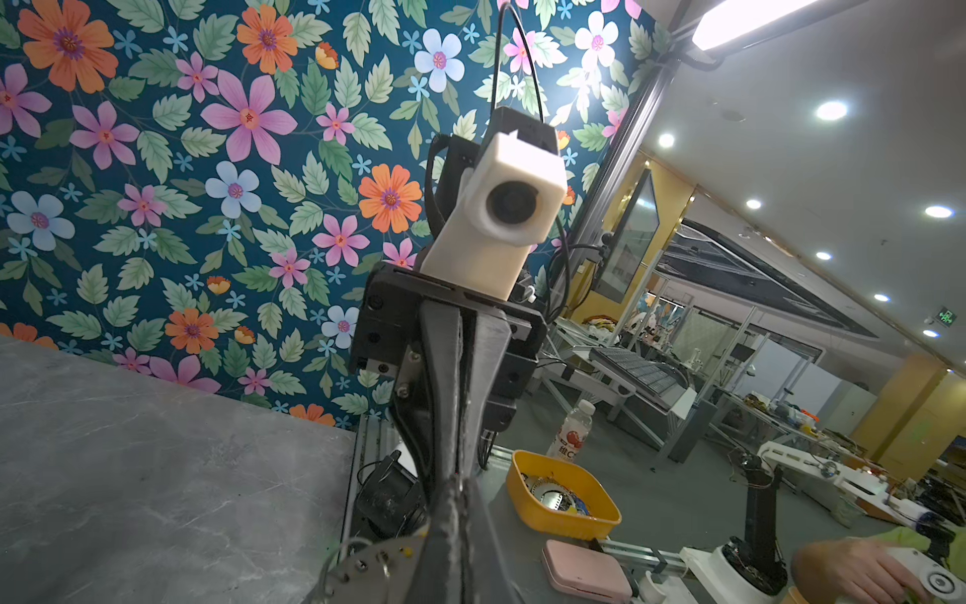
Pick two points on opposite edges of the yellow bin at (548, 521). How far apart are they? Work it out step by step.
True span ≈ 25.7 cm
Edges: (506, 483), (621, 515)
Apparent span = √((621 - 506)² + (515 - 483)²) = 119 px
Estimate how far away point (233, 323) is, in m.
0.66
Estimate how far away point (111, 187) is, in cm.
56.4
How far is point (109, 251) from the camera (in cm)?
58.9
